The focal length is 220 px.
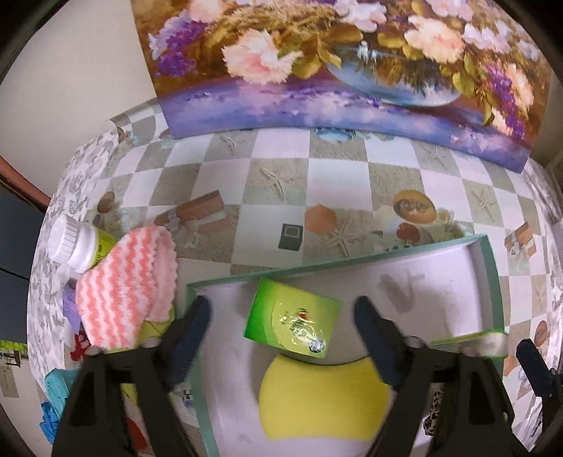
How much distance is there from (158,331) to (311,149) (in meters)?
0.251

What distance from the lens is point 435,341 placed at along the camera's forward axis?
0.479 feet

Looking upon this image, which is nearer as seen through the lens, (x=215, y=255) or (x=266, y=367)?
(x=266, y=367)

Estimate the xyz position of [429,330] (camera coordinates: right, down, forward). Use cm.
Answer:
(13.6, 8.2, 15.1)

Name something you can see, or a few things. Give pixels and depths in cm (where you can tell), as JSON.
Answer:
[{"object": "pink zigzag cloth", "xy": [128, 285], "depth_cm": 16.8}, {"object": "yellow sponge", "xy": [324, 397], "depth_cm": 12.3}, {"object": "white-capped bottle", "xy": [75, 242]}, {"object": "shallow tray", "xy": [491, 266]}, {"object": "green tissue pack", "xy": [291, 323], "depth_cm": 15.1}]

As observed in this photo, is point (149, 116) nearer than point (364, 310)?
No

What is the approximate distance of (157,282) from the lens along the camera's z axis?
0.191 meters

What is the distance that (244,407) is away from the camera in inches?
5.98

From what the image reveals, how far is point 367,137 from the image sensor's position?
8.95 inches

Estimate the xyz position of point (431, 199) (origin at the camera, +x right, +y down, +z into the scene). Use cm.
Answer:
(16.5, -4.6, 19.1)

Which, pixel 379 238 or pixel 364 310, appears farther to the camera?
pixel 379 238

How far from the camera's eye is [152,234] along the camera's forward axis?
0.186m

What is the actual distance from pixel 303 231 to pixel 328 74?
0.582ft

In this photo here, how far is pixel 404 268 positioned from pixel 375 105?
185 mm

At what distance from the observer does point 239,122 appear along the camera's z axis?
0.810ft

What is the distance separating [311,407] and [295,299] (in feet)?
0.281

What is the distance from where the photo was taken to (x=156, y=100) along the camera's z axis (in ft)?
0.841

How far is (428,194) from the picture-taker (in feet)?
0.636
